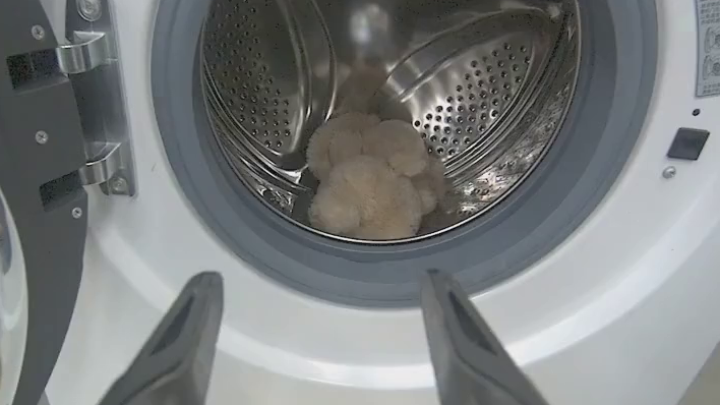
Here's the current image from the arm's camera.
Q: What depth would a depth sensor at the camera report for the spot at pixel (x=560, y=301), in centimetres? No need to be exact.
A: 42
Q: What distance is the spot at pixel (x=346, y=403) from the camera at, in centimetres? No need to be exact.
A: 45
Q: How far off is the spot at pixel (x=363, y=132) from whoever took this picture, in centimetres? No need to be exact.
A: 70
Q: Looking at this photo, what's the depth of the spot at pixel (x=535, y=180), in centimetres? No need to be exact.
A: 43
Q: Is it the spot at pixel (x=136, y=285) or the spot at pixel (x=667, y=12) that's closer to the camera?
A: spot at pixel (x=667, y=12)
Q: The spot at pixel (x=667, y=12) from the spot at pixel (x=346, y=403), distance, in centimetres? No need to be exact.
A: 39
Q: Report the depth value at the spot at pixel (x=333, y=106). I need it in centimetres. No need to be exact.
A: 74
